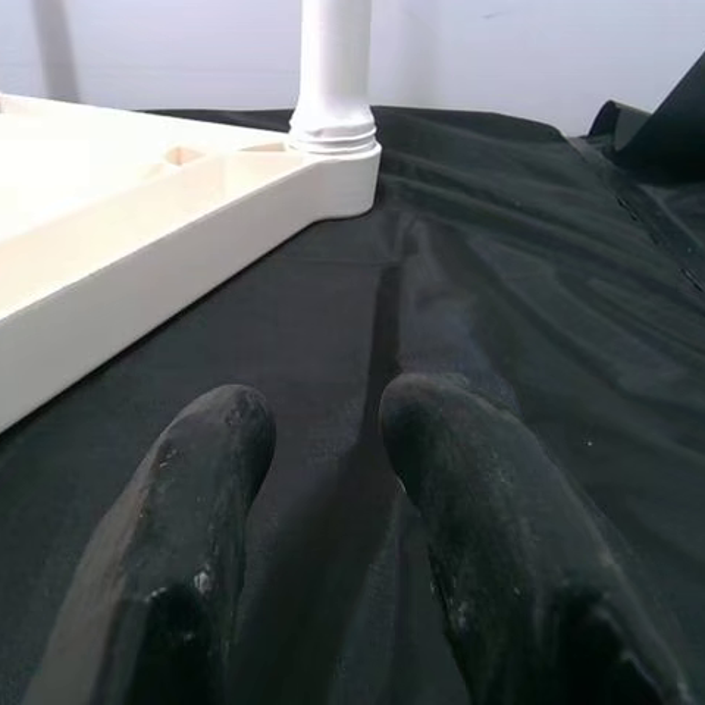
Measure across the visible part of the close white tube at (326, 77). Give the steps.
Actual span ≈ 3.4 cm
Endpoints: (300, 77), (367, 77)
Span in the image = 367 − 300 = 67 px
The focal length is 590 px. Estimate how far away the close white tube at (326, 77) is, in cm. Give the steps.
Distance = focal length × actual span ÷ span in the image = 590 × 3.4 ÷ 67 = 29.9 cm
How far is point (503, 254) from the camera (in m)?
0.290
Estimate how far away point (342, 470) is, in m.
0.164
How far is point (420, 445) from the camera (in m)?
0.084
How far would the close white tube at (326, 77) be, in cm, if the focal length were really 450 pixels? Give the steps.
Distance = focal length × actual span ÷ span in the image = 450 × 3.4 ÷ 67 = 22.8 cm
